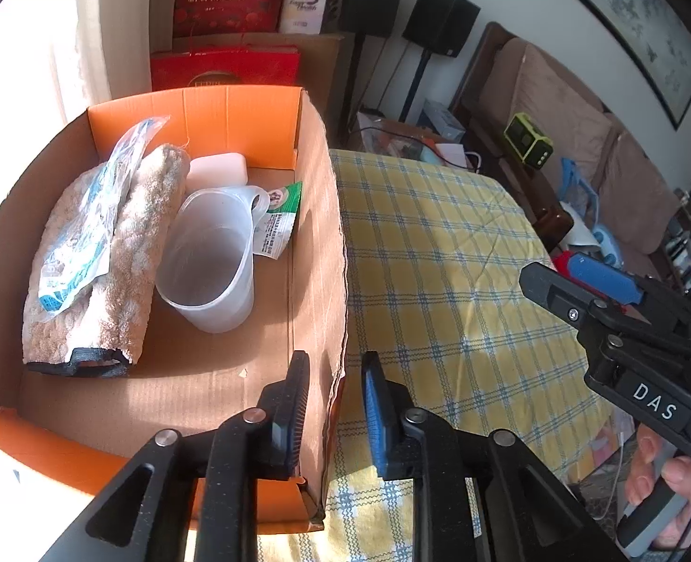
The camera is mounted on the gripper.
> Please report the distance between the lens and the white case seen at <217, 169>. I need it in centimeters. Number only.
23.4
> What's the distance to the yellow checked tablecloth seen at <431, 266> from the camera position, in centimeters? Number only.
25.9
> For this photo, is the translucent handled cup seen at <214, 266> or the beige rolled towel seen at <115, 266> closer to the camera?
beige rolled towel
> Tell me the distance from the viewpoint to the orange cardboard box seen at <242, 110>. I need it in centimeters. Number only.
22.2
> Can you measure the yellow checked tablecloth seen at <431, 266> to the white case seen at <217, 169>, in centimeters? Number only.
21.6
